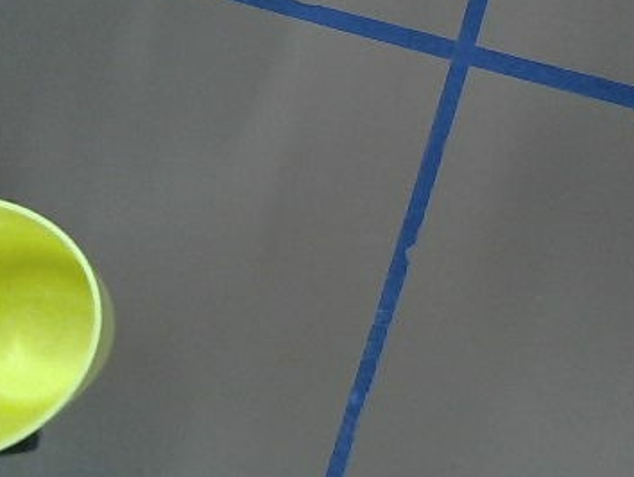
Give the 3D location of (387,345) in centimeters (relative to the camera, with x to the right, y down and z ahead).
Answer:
(3.6, 5.4, 42.7)

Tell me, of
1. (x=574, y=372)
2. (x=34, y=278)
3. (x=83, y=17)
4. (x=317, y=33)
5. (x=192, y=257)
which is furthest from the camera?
(x=83, y=17)

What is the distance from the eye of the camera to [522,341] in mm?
395

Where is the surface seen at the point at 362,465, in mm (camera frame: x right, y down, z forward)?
(24, 117, 436)

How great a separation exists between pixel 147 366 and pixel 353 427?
134 mm

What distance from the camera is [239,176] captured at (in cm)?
46.5

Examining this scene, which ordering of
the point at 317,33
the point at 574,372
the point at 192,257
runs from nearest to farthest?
the point at 574,372, the point at 317,33, the point at 192,257

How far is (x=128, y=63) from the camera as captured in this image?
499 mm

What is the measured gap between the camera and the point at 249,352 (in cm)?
46.5

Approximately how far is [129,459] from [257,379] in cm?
10.1

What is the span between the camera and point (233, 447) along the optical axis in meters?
0.472

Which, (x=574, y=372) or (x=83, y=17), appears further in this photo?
(x=83, y=17)

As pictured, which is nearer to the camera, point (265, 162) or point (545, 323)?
point (545, 323)

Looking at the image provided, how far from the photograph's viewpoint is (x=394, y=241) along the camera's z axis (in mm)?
423

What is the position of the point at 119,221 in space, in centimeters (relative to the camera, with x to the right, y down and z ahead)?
(-11.7, -1.1, 50.4)

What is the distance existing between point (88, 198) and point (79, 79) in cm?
7.3

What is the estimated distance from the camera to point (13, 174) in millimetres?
542

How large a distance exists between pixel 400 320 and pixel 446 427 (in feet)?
0.188

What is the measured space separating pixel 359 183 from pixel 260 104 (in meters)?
0.075

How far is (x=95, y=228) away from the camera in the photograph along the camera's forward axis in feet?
1.681

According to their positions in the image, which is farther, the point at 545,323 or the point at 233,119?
the point at 233,119

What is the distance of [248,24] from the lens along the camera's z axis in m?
0.459

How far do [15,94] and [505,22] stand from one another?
0.321m
